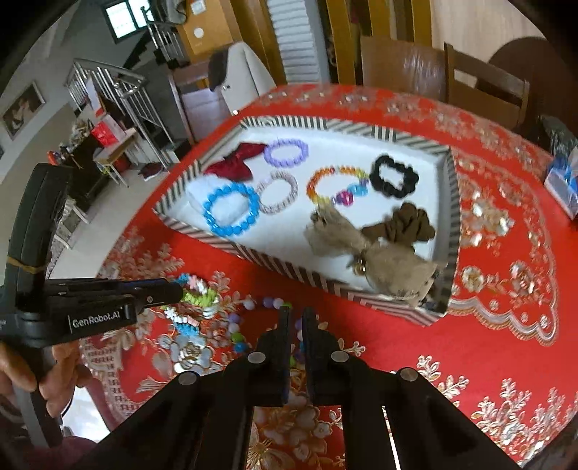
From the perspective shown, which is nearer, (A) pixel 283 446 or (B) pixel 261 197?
(A) pixel 283 446

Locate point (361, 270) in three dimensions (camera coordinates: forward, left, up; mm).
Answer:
(180, -59, -12)

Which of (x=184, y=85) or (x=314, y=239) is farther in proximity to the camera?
(x=184, y=85)

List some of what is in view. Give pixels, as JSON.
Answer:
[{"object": "round-beaded pastel bracelet", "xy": [267, 318]}]

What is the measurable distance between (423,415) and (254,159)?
332mm

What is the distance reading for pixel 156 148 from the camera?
5.608 ft

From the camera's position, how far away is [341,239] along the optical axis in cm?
17.5

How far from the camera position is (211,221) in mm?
225

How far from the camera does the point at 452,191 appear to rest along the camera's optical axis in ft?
0.606

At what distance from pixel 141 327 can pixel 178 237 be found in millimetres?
120

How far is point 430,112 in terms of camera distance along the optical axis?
0.327 meters

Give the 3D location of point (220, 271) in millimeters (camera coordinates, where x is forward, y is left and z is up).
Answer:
(218, 71, -15)

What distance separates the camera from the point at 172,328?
0.195 m

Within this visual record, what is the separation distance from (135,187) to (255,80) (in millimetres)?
1975

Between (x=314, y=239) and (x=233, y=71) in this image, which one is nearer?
(x=314, y=239)

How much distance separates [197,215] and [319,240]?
0.167 metres

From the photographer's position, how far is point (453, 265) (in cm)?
14.1

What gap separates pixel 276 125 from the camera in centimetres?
31.3
